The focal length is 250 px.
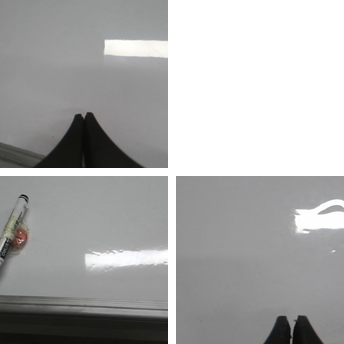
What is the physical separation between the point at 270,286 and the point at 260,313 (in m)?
0.018

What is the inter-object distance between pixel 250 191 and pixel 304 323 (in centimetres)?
10.6

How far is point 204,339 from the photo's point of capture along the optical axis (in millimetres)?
160

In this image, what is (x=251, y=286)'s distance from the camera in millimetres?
161

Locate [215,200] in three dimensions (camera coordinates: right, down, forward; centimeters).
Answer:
(-3.0, -4.0, 17.7)

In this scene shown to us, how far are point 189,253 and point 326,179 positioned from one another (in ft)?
0.343

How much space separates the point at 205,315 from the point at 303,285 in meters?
0.062

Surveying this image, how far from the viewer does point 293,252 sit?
164mm

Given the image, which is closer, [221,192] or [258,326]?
[258,326]

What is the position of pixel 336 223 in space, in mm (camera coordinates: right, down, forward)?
(52, -25, 168)

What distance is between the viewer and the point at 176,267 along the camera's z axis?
17.1 cm

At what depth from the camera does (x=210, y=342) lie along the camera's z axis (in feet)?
0.523

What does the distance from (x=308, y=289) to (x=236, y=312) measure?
0.153 feet

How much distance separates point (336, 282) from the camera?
0.512 ft

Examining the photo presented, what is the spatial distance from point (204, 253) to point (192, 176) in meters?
0.054

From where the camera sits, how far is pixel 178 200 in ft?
0.585

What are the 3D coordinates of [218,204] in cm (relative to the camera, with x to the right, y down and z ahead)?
(-2.7, -3.7, 17.6)

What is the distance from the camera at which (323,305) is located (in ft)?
0.507

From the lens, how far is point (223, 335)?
0.519 feet
